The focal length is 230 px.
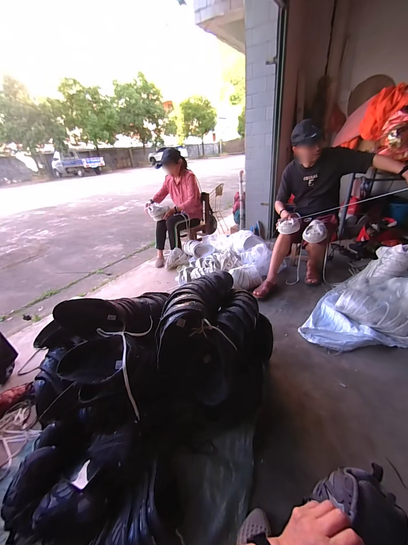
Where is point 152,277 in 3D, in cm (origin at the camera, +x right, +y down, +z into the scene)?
(-51.5, 5.7, 231.5)

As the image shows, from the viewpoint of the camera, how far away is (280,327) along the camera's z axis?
138.5 cm

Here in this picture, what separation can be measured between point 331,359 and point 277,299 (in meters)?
0.636

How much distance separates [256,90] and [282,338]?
7.544 feet

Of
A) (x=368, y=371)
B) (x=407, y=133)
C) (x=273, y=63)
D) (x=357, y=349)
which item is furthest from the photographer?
(x=273, y=63)

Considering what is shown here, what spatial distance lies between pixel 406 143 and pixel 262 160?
48.52 inches

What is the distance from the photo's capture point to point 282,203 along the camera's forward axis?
1.928m

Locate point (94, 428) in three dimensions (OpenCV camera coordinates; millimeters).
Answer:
(-391, 559, 796)

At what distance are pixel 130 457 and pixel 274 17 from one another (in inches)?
116.79

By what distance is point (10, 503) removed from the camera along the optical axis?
64.2 centimetres

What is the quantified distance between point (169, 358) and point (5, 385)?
41.82 inches

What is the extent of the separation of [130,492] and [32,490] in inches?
11.40

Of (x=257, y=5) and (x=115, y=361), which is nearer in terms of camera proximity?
(x=115, y=361)

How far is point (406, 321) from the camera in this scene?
117.7cm

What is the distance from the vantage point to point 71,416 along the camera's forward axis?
2.498 feet

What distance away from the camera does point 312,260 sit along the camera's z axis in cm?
180.2

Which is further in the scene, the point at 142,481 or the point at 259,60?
the point at 259,60

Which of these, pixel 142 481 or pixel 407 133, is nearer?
pixel 142 481

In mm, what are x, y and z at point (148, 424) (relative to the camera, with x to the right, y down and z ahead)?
(-196, 539, 778)

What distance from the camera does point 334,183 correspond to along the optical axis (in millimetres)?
1719

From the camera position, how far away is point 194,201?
8.285 feet

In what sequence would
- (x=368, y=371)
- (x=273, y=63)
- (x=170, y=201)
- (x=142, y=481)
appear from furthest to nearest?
(x=170, y=201) > (x=273, y=63) > (x=368, y=371) > (x=142, y=481)

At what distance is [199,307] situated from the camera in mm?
740
